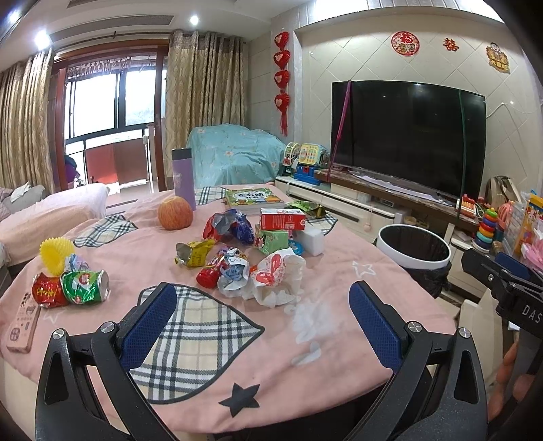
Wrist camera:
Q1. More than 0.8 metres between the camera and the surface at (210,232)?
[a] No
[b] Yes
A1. a

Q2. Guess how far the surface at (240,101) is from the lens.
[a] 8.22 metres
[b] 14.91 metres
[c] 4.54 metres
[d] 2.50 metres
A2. d

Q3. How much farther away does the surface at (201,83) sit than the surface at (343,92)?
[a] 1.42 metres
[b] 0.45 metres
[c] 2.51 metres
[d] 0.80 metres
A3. d

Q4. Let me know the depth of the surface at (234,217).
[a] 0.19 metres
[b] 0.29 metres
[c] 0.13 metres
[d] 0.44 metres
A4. d

